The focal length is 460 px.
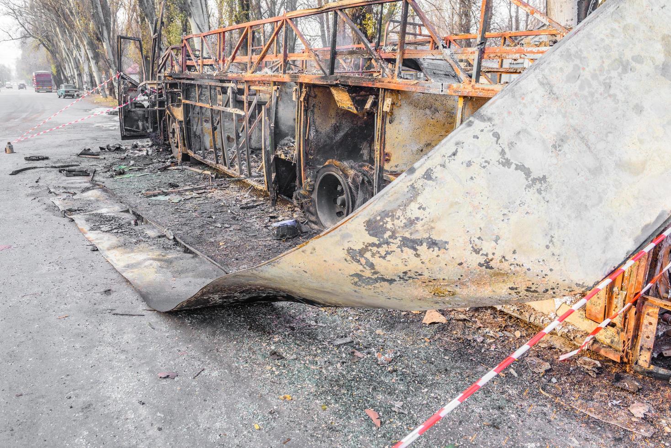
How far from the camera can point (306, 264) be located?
2.65 m

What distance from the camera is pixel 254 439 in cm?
265

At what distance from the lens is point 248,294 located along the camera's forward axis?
3.50m

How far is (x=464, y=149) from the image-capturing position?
2092 mm

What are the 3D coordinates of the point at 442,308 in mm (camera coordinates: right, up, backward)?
(587, -464, -2510)

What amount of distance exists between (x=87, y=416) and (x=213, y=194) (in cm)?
627

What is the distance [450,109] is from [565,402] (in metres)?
3.35

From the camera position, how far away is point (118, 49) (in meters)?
12.4

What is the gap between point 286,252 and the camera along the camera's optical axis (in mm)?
2688

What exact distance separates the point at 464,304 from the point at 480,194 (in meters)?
0.65

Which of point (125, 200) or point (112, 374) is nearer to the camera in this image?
point (112, 374)

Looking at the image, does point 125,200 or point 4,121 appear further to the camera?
point 4,121

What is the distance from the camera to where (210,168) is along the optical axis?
36.1ft

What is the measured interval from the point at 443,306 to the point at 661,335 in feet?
6.86

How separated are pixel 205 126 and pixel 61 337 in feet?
25.8

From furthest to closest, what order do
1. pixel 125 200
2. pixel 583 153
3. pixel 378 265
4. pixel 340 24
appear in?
pixel 340 24 > pixel 125 200 > pixel 378 265 > pixel 583 153

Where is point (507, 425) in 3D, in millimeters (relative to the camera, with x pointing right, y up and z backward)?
(1026, -1204, -2727)

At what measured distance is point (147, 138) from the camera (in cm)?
1338

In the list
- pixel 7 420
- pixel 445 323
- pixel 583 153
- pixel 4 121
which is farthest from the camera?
pixel 4 121

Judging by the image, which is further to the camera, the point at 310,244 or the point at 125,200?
the point at 125,200

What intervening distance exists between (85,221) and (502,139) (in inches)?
256

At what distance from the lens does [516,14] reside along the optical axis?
1077 inches

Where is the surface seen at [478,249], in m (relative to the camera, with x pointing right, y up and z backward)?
(0.66, -0.12, -2.12)
